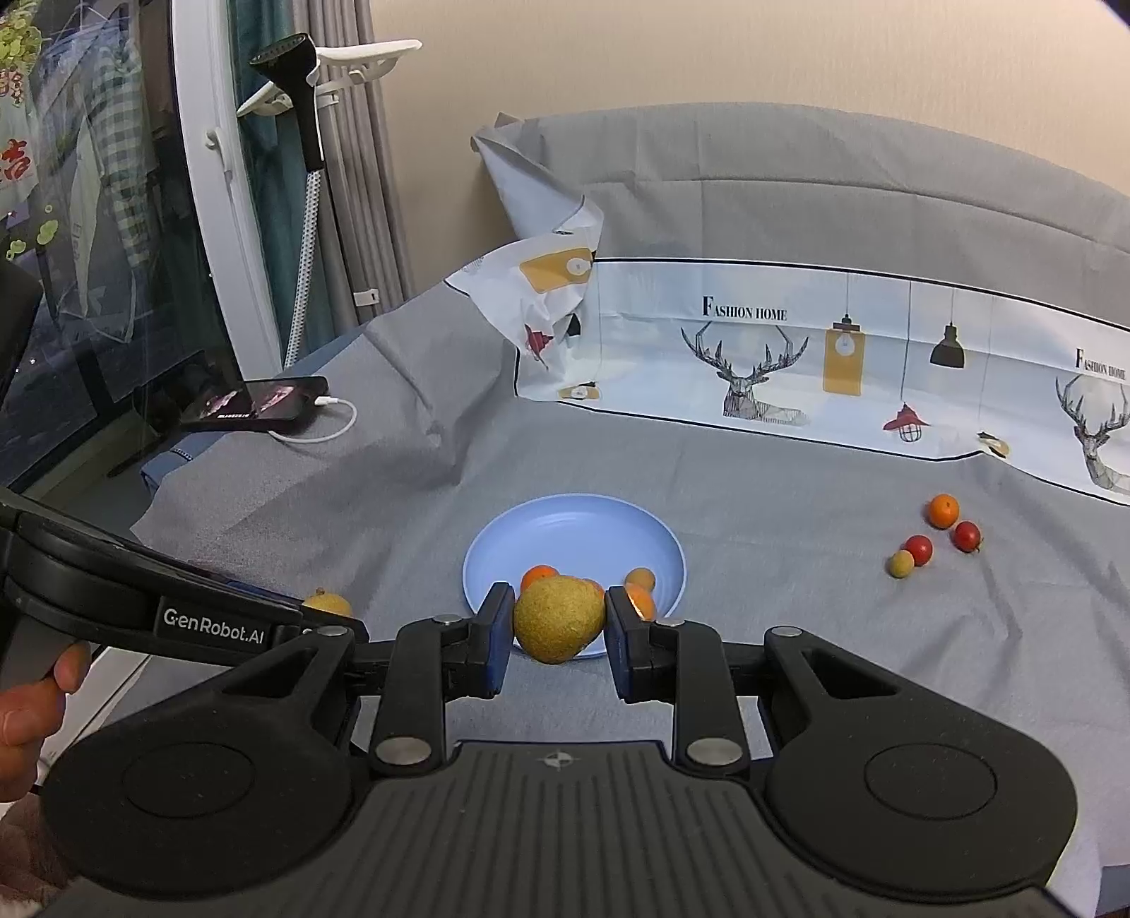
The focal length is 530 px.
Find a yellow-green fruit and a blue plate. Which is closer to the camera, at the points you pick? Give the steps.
Yellow-green fruit: at (558, 613), depth ≈ 12.6 cm
Blue plate: at (594, 537), depth ≈ 51.0 cm
Comparison: 12.6 < 51.0
Closer: yellow-green fruit
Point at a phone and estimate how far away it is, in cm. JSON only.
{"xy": [280, 406], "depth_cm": 43.5}
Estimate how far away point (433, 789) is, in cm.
5.0
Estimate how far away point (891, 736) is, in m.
0.053
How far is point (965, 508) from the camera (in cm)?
48.1
